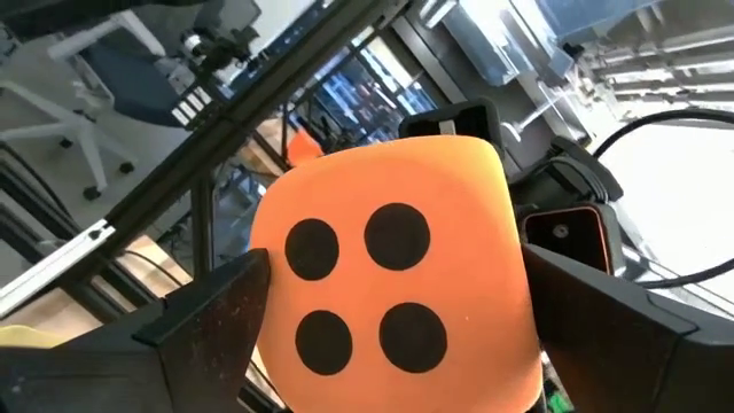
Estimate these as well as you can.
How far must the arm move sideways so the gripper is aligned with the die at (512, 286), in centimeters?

That's 2.5 centimeters to the right.

